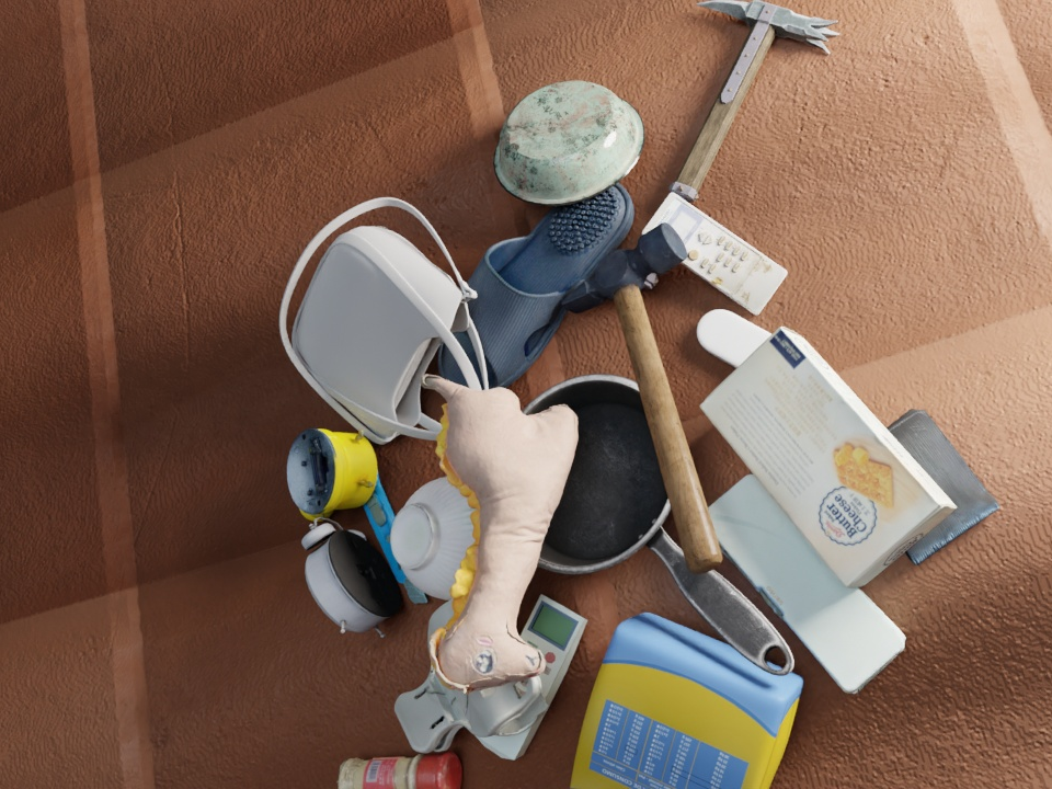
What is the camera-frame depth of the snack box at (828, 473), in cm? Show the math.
Edges: (741, 361), (906, 550)
Real size across the view ≈ 21.4 cm
Size in the image = √((906 - 741)² + (550 - 361)²) = 251 px
Focal length ≈ 1010 px
Distance from the camera = focal length × real size / size in the image = 1010 × 21.4 / 251 = 86.1 cm
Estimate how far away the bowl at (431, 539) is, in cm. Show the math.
Edges: (440, 477), (440, 600)
Real size across the view ≈ 11.3 cm
Size in the image = 600 - 477 = 123 px
Distance from the camera = focal length × real size / size in the image = 1010 × 11.3 / 123 = 92.8 cm
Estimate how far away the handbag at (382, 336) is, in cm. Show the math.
Edges: (324, 226), (485, 387)
Real size across the view ≈ 21.8 cm
Size in the image = √((485 - 324)² + (387 - 226)²) = 228 px
Distance from the camera = focal length × real size / size in the image = 1010 × 21.8 / 228 = 96.6 cm
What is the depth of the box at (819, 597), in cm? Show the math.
Edges: (720, 497), (881, 671)
Real size across the view ≈ 20.3 cm
Size in the image = √((881 - 720)² + (671 - 497)²) = 237 px
Distance from the camera = focal length × real size / size in the image = 1010 × 20.3 / 237 = 86.5 cm
